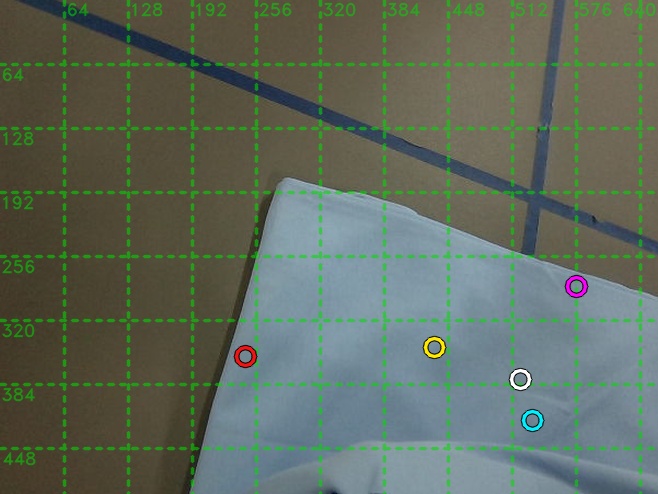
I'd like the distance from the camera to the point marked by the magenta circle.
347 millimeters
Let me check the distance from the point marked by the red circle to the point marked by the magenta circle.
227 millimeters
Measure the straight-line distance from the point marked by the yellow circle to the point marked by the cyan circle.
76 millimeters
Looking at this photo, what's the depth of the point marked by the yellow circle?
309 millimeters
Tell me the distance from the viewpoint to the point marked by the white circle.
318 millimeters
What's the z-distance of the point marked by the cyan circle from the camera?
313 millimeters
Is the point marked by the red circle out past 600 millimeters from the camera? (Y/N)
N
